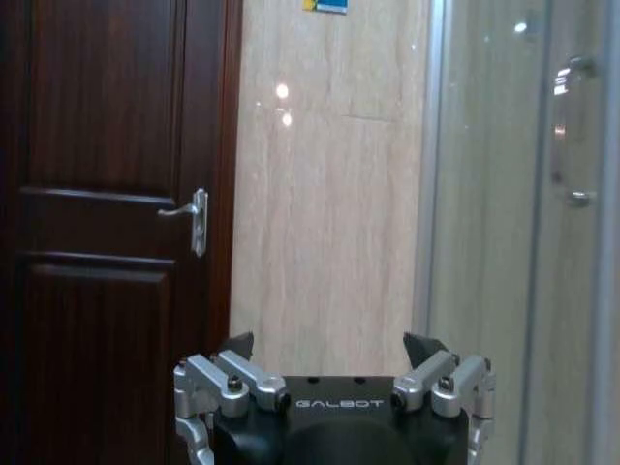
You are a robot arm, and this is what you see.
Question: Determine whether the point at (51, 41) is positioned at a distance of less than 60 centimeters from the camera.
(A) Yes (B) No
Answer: B

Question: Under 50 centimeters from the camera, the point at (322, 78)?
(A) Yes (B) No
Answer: B

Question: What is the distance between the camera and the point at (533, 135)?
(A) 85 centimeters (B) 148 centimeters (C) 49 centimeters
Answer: C

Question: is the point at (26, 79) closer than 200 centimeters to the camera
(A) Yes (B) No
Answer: A

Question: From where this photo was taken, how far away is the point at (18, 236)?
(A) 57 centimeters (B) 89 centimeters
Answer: B

